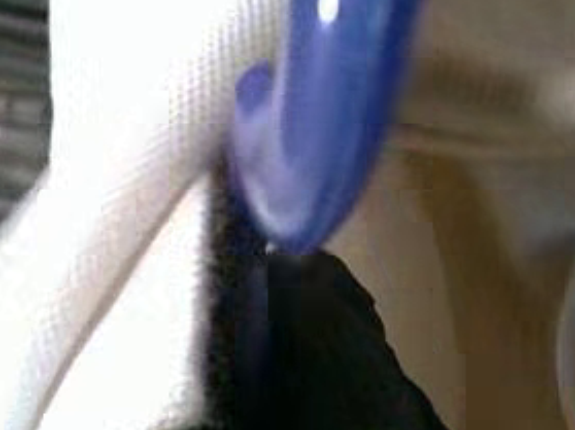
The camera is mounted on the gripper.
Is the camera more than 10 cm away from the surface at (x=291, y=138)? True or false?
false
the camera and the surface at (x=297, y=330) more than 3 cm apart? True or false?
true
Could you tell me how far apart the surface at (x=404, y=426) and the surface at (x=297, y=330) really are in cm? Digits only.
1.2
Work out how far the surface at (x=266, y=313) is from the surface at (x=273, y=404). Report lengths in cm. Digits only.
0.9
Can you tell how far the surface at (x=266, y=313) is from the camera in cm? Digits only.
7.5
